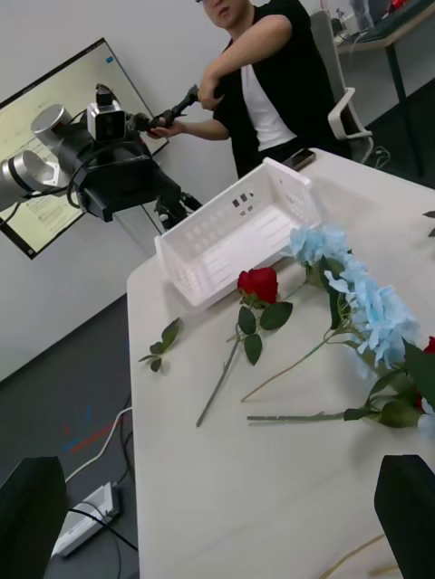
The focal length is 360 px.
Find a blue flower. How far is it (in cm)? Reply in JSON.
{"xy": [305, 242], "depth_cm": 55.2}
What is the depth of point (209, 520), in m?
0.473
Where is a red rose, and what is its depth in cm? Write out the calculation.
Position in the image: (265, 284)
Edges: (237, 285), (277, 285)
Apparent size = 277 − 237 = 40 px
True size ≈ 7.8 cm
Depth = focal length × true size / apparent size = 360 × 7.8 / 40 = 70.2 cm
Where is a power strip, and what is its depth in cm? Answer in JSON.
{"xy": [74, 529], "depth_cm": 147.4}
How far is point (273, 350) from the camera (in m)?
0.620
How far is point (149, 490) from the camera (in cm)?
56.0
